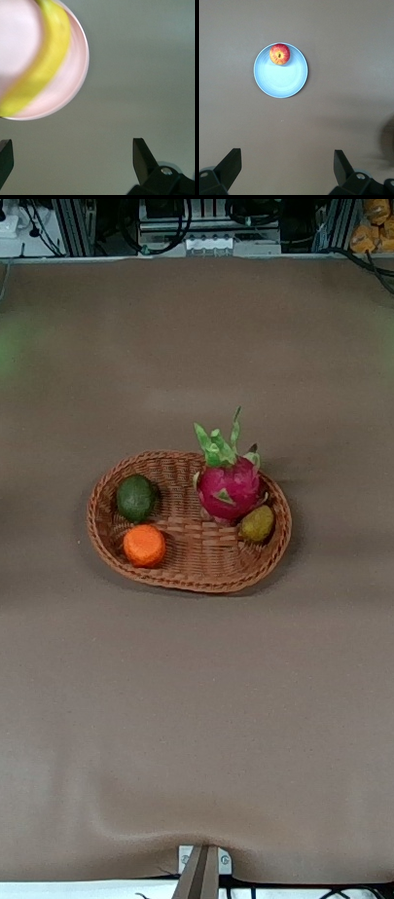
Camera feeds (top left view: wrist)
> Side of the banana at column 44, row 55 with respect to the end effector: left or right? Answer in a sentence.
For alignment with the banana at column 44, row 55, the direction of travel is left.
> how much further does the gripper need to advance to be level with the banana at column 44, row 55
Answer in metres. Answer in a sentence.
Along the gripper's pointing direction, the banana at column 44, row 55 lies ahead of the fingertips by 0.155 m.
